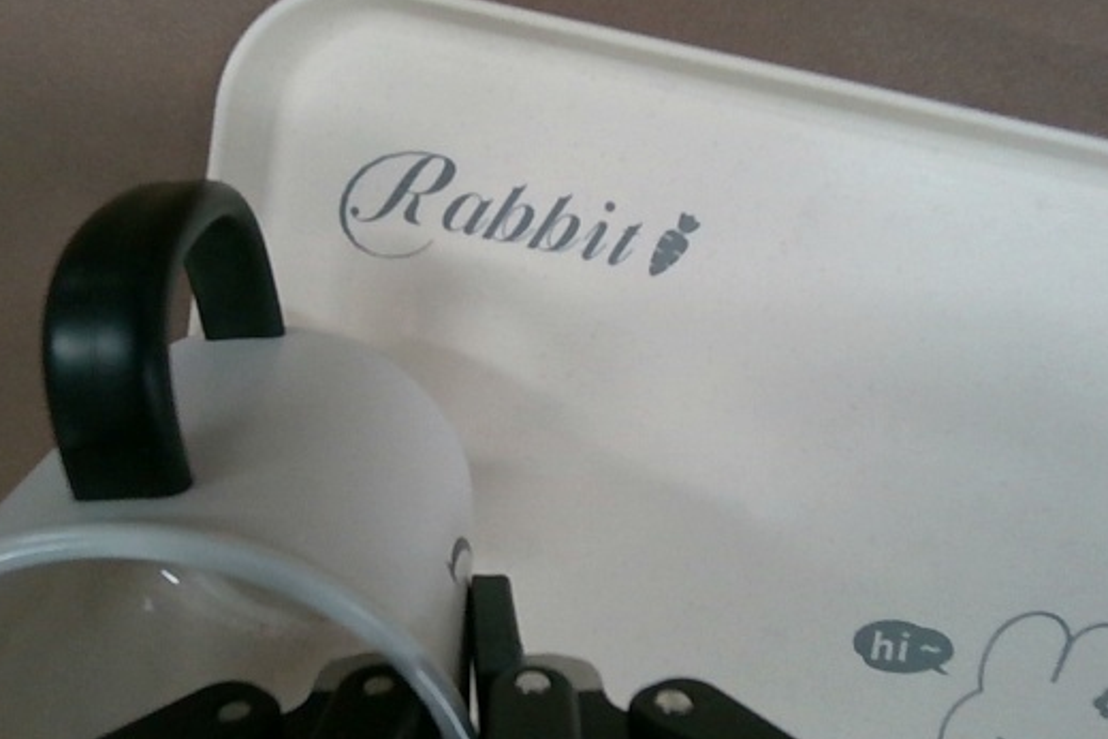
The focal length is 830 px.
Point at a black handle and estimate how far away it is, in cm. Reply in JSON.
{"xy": [107, 362], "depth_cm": 10.1}
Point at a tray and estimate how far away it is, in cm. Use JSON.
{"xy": [808, 366], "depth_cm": 20.9}
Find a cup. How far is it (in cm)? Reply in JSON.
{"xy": [131, 584], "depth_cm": 18.6}
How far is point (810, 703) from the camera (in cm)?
23.0
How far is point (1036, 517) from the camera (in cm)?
21.7
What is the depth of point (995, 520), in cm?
21.7
